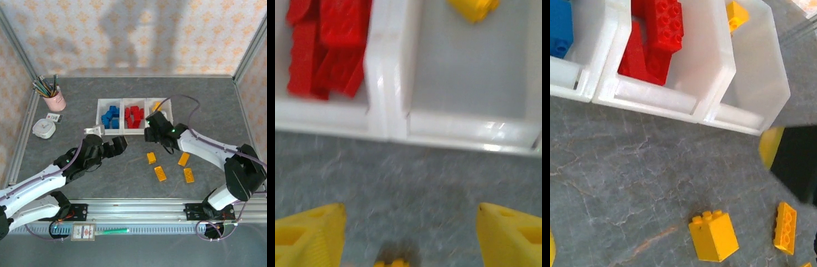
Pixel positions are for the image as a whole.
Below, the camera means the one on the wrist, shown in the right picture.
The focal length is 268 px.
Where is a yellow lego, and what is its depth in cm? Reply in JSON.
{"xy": [737, 15], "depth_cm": 33.7}
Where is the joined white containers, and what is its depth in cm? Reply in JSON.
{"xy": [648, 98], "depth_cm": 24.3}
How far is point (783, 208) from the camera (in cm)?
37.9
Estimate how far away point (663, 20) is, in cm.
26.4
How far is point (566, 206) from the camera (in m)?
0.212
